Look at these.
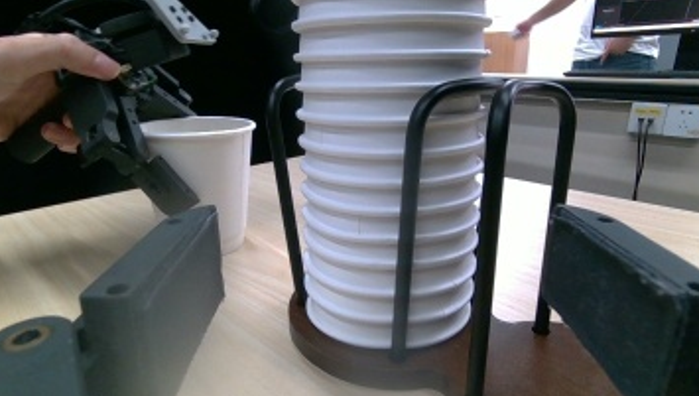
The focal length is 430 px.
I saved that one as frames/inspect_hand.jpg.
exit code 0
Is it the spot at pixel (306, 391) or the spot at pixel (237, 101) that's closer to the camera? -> The spot at pixel (306, 391)
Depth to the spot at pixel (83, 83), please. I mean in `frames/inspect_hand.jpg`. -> 0.264 m
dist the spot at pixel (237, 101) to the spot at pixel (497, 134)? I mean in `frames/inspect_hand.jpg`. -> 1.343 m
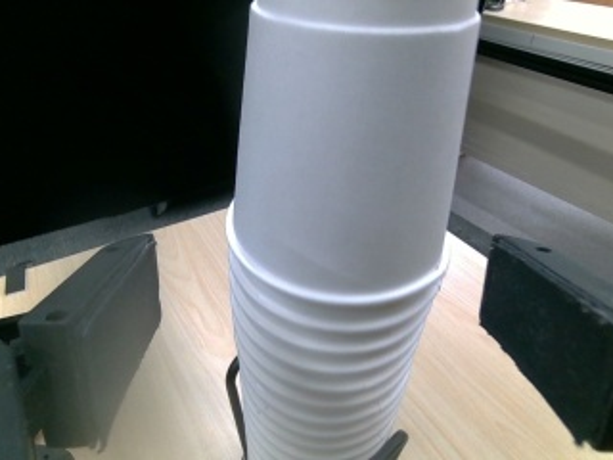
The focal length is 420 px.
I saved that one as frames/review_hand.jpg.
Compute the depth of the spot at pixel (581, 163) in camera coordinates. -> 1.353 m
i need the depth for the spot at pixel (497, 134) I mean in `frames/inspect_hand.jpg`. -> 0.139 m
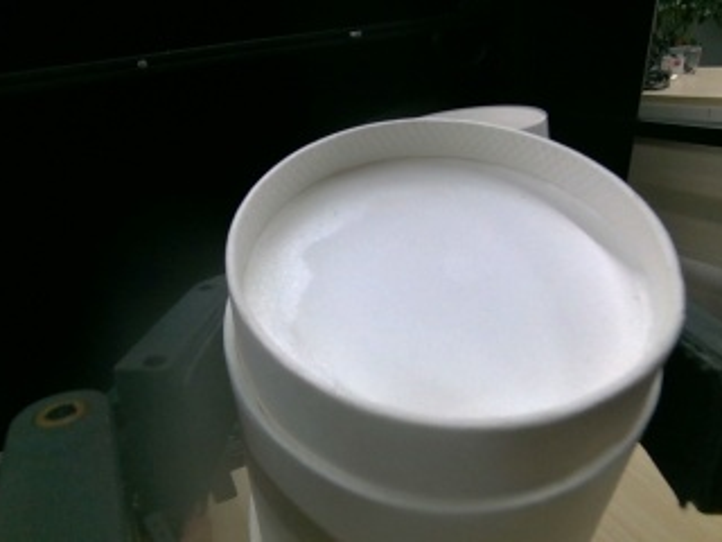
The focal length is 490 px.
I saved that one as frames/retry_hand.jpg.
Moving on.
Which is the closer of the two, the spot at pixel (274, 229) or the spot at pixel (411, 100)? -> The spot at pixel (274, 229)
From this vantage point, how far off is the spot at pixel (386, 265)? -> 0.082 m
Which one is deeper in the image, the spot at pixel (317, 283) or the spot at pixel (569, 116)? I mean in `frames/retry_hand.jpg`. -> The spot at pixel (569, 116)
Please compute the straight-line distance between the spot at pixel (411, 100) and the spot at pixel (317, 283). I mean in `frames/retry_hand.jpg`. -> 1.420 m
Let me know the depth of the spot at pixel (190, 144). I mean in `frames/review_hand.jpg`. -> 1.255 m
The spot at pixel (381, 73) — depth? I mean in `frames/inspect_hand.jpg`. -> 0.160 m
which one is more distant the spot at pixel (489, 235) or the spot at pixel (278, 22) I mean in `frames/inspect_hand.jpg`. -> The spot at pixel (278, 22)
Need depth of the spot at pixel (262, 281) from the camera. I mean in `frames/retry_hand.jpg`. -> 0.077 m
